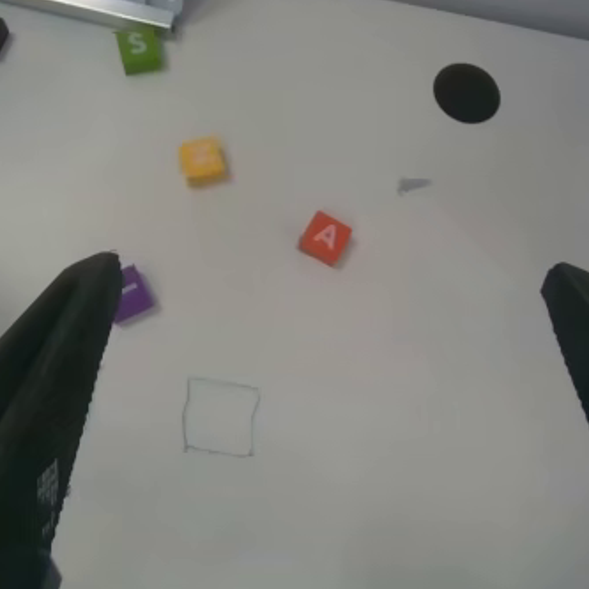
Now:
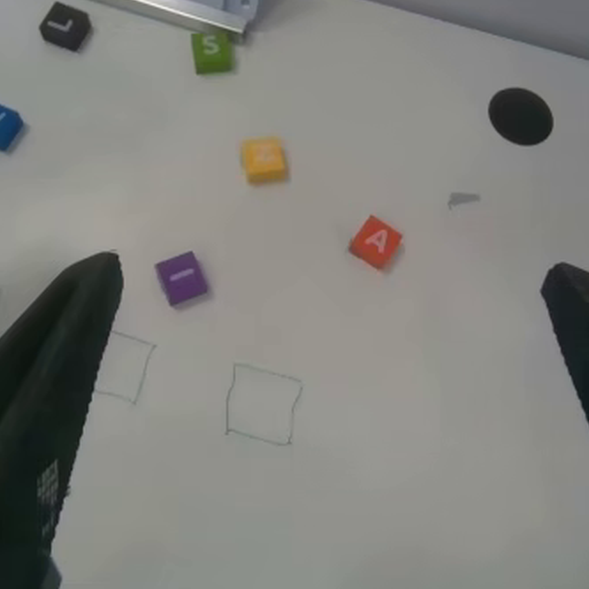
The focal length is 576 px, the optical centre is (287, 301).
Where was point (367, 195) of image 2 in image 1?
[312, 188]
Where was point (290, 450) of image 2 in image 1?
[253, 461]
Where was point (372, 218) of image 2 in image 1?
[319, 213]
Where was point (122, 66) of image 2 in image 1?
[46, 72]
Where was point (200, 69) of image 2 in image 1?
[129, 70]
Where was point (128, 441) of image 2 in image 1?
[83, 468]
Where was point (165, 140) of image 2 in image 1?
[98, 148]
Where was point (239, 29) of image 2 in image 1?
[166, 23]
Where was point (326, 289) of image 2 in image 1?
[278, 291]
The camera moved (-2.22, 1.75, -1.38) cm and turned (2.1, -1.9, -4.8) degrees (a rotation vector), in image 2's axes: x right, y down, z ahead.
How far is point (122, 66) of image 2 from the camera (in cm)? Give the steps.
Same point in image 1: (46, 72)
Lens distortion: small
With the camera's turn undone = (46, 72) rotated by (-2.1, 1.9, 4.8) degrees = (90, 81)
Shift in x = 90 - 122 = -32 px
Pixels from centre = 90 - 287 = -197 px
Depth = (focal length * move right - pixels from centre * move ahead) / shift = (576 * (-2.22) - (-197) * (-1.38)) / (-32) = (-1278.72 - 271.86) / (-32) = -1550.58 / (-32) = 48.5 cm
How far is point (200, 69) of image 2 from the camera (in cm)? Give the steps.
Same point in image 1: (129, 70)
Lens distortion: small
With the camera's turn undone = (129, 70) rotated by (-2.1, 1.9, 4.8) degrees = (170, 85)
Shift in x = 170 - 200 = -30 px
Pixels from centre = 170 - 287 = -117 px
Depth = (focal length * move right - pixels from centre * move ahead) / shift = (576 * (-2.22) - (-117) * (-1.38)) / (-30) = (-1278.72 - 161.46) / (-30) = -1440.18 / (-30) = 48.0 cm
